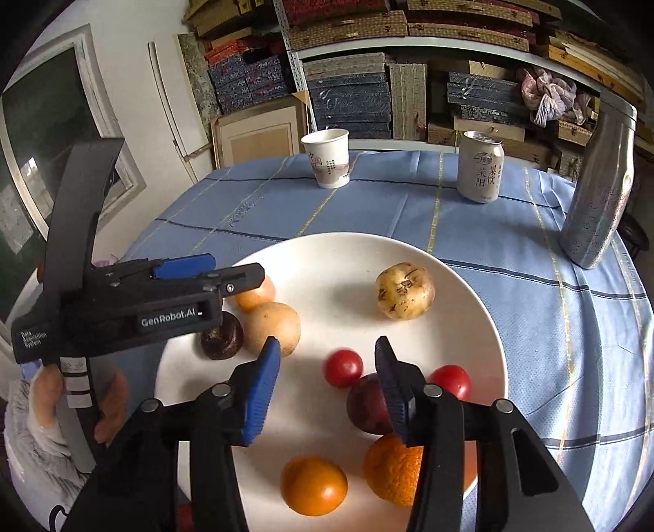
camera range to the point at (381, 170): 0.39 m
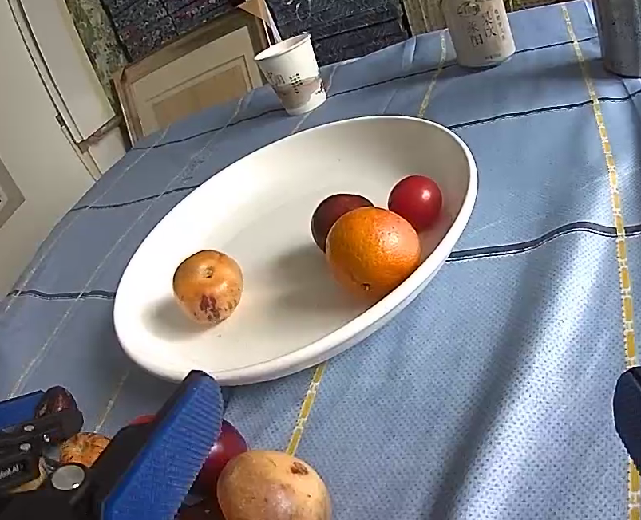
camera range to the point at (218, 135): 0.65 m
